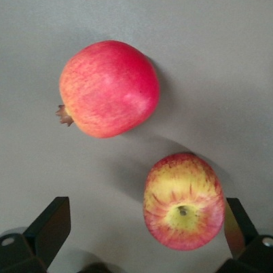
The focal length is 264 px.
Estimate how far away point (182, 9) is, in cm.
23.8
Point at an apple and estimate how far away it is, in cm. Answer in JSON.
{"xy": [182, 201], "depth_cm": 19.9}
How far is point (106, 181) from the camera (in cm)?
26.8
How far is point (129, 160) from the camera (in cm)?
26.3
